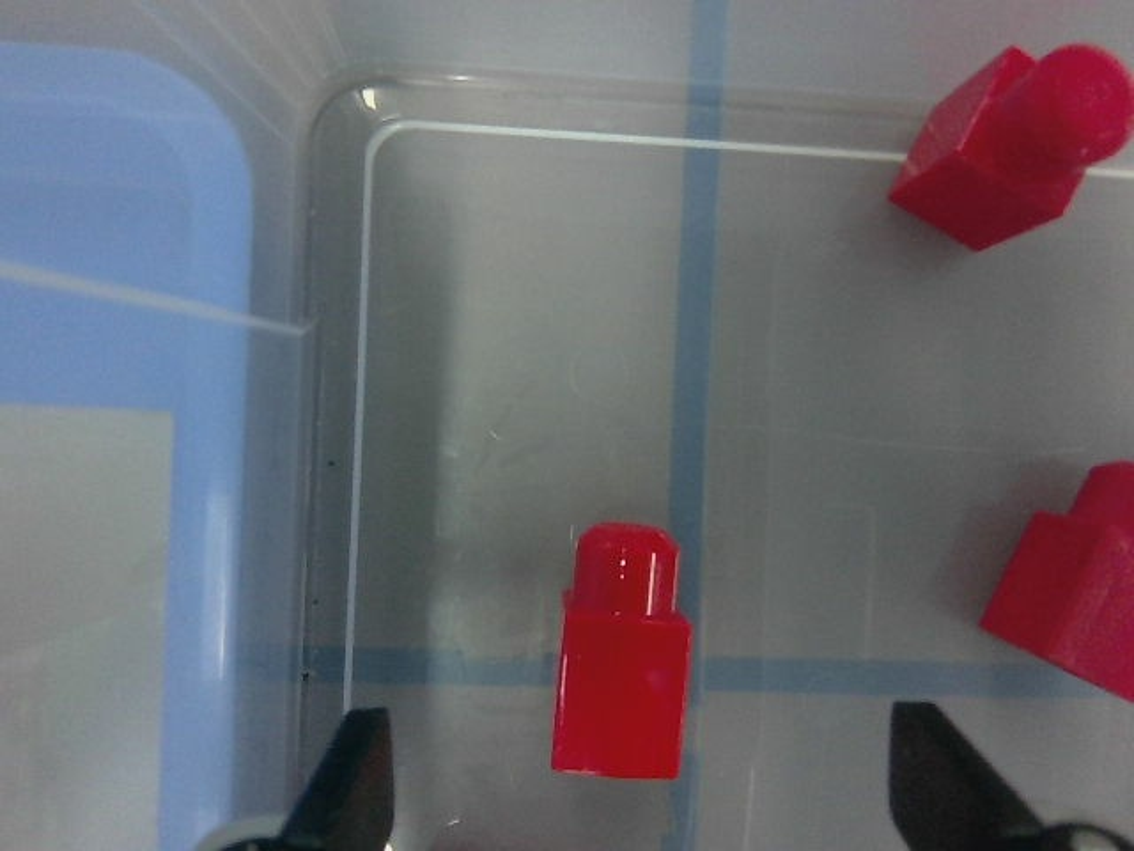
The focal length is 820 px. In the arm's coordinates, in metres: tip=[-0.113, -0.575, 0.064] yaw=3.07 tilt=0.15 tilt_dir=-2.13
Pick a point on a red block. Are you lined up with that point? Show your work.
Red block: pixel (621, 662)
Going straight down, the gripper lands at: (617, 678)
Offset right in the image ≈ 0.001 m
Offset up in the image ≈ 0.003 m
Image right, in the arm's axes = (cos(yaw), sin(yaw)) = (cos(3.07), sin(3.07)) = (-0.997, 0.072)
Image up, in the arm's axes = (-sin(yaw), cos(yaw)) = (-0.072, -0.997)
Move = offset right * image right + offset up * image up = 0.001 * (-0.997, 0.072) + 0.003 * (-0.072, -0.997) = (-0.001, -0.003) m
Target = tip + move = (-0.113, -0.575) + (-0.001, -0.003) = (-0.114, -0.578) m
Length of the move = sqrt((-0.001)^2 + (-0.003)^2) = 0.003 m
Lined up (within 0.02 m)? 0.003 < 0.02, so yes
